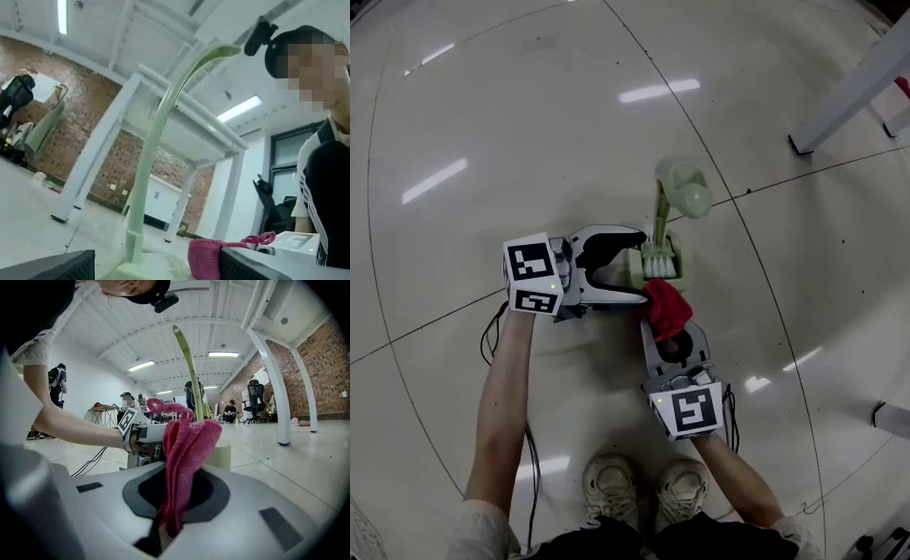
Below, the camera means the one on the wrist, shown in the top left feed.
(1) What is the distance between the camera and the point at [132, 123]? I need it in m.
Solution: Around 1.113 m.
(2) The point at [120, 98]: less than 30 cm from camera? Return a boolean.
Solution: False
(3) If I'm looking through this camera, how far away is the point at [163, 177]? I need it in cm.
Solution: Around 293.5 cm.
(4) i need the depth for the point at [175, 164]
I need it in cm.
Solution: Around 320.1 cm.
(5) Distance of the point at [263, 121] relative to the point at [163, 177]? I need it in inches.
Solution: Around 102.1 in.
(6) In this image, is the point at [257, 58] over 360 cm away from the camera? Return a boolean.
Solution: False
